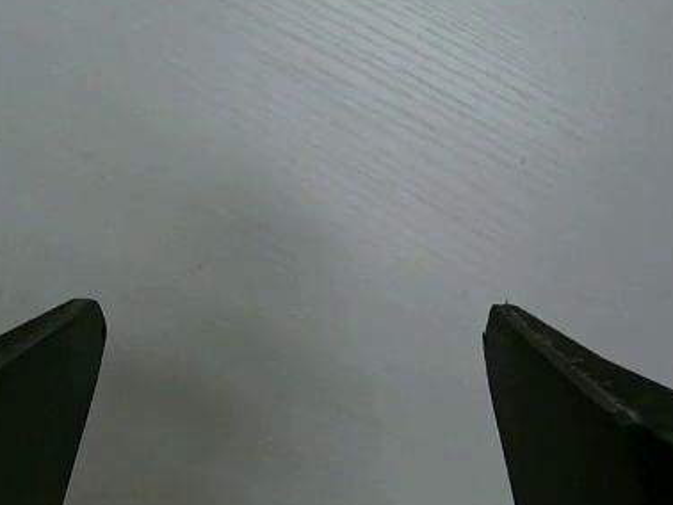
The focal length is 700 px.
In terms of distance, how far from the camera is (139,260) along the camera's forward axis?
26.7 centimetres

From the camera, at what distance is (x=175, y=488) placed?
27.7 cm

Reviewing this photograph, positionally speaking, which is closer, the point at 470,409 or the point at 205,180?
the point at 205,180

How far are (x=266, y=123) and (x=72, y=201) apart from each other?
7.9 centimetres

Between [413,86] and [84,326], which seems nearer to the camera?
[84,326]

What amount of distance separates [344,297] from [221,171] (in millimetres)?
69

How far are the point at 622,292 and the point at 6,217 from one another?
0.248 m

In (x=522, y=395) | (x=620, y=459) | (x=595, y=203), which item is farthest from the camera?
(x=595, y=203)

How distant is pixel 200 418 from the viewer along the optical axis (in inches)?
10.85

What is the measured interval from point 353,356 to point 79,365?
156 mm

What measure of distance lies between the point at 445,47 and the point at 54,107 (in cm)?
15.2

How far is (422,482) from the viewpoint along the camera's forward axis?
29.0 centimetres

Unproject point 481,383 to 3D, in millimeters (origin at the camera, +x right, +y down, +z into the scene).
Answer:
(59, 53, 289)

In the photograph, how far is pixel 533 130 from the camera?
282mm

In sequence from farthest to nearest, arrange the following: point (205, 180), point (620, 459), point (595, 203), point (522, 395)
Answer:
point (595, 203) → point (205, 180) → point (522, 395) → point (620, 459)

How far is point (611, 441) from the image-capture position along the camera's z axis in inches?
3.41

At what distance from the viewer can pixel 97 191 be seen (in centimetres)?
26.2

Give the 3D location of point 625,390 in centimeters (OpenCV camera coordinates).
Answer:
(3.9, 1.9, 9.6)

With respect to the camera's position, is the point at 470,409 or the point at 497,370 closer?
the point at 497,370

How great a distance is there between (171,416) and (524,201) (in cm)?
16.5

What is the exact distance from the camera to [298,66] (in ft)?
0.878

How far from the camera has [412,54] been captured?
0.273m

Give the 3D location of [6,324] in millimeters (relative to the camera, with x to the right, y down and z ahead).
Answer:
(-126, 28, 263)
